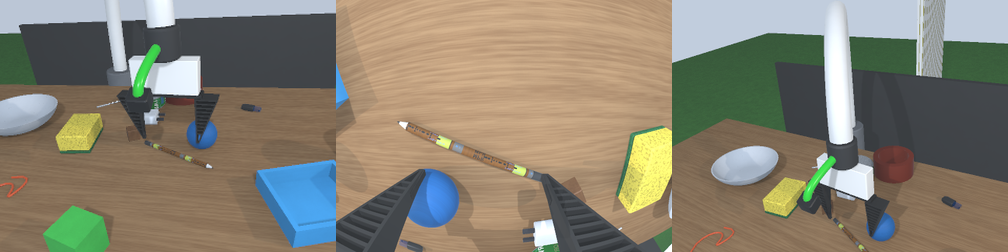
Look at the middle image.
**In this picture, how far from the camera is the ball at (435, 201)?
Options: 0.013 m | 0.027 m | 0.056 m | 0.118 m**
0.118 m

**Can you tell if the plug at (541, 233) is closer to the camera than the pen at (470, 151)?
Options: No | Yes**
No

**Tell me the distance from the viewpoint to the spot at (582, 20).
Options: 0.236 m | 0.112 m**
0.112 m

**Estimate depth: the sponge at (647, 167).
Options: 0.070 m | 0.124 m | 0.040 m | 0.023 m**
0.124 m

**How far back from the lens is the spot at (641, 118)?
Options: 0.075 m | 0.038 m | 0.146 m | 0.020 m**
0.146 m

